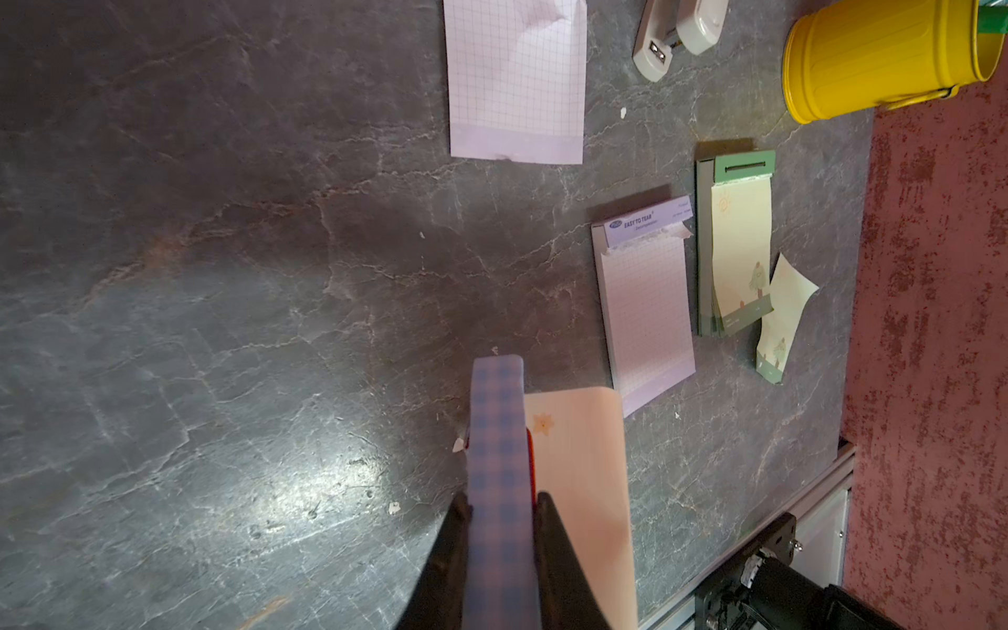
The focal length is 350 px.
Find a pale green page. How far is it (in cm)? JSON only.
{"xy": [793, 287], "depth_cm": 40.2}
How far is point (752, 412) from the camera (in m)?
0.397
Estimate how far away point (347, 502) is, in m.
0.192
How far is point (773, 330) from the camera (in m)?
0.392
